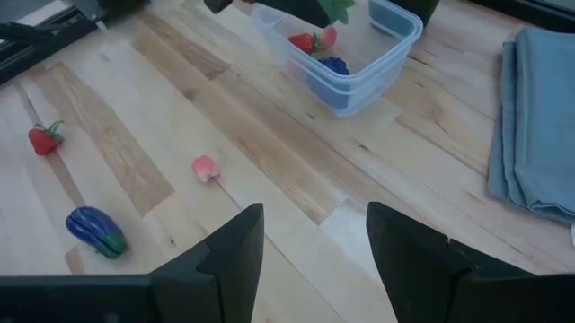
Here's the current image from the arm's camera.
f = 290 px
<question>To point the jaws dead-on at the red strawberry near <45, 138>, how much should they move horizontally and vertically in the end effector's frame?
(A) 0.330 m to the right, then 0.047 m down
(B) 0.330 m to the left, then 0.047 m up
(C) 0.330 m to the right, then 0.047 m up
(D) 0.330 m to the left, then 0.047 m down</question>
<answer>D</answer>
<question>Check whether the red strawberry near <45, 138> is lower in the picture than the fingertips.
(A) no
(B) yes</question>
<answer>A</answer>
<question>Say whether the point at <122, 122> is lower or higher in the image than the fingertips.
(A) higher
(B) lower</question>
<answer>A</answer>
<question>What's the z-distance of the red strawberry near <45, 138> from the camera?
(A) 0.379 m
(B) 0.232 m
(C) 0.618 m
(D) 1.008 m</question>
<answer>A</answer>
